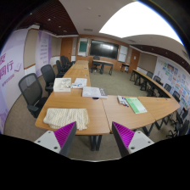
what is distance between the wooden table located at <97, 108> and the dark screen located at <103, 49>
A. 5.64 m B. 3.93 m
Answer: A. 5.64 m
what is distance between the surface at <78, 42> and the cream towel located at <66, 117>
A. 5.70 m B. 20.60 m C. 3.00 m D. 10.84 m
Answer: A. 5.70 m
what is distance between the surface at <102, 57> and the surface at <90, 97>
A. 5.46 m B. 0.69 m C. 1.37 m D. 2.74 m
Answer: A. 5.46 m
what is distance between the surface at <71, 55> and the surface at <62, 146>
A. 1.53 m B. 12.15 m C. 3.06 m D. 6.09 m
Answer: D. 6.09 m
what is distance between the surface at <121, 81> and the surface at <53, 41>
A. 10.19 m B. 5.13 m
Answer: B. 5.13 m
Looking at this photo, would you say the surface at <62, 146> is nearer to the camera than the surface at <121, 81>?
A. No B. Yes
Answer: B. Yes
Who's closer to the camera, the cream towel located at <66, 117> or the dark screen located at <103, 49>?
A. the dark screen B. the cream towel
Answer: B. the cream towel
